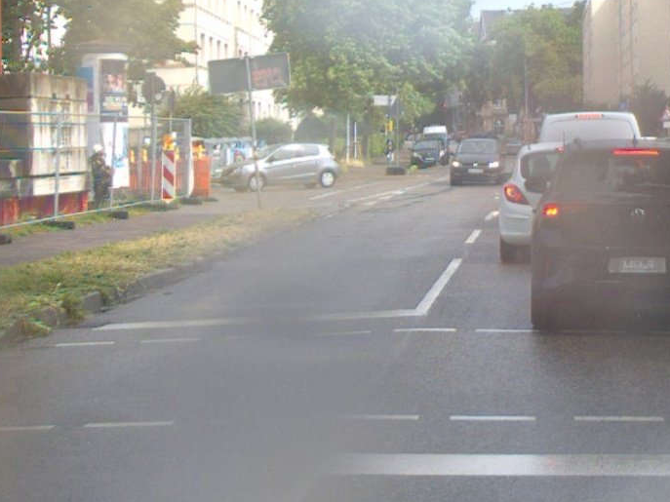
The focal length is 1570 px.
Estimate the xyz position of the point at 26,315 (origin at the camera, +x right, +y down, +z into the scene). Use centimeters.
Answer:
(-271, 53, 1470)

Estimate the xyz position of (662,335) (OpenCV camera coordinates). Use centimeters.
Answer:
(263, 66, 1258)

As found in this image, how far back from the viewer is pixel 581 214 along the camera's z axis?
1267 centimetres

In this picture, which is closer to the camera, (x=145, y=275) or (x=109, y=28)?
(x=145, y=275)

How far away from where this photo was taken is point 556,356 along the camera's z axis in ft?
41.8

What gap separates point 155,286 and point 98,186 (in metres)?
20.2

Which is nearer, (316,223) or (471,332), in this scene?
(471,332)

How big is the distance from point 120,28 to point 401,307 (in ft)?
107

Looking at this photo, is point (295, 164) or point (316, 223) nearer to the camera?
point (316, 223)

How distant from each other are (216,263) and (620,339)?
10755mm

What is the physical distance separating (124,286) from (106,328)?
3046 millimetres

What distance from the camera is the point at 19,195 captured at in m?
33.4

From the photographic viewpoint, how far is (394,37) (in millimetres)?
71104

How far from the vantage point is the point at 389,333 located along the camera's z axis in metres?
13.0

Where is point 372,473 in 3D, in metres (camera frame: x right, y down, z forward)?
(0.18, 1.00, 7.59)

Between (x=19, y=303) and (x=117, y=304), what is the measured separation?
2.42 m

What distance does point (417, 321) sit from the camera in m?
13.8

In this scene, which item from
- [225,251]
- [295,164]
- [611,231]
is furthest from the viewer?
[295,164]

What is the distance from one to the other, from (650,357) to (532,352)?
98 centimetres

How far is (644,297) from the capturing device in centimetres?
1267

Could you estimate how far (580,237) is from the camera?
12.7 metres

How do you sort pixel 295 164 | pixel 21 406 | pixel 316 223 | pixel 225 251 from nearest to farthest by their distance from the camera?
pixel 21 406
pixel 225 251
pixel 316 223
pixel 295 164

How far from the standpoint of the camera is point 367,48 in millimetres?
69640
